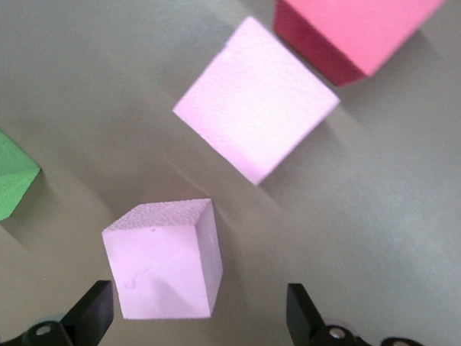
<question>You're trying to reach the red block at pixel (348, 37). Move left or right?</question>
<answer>Right.</answer>
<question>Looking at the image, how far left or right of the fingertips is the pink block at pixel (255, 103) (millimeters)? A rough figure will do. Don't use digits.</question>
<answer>Right: twenty-eight millimetres.</answer>
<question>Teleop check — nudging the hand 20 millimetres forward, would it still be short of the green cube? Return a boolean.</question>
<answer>True</answer>
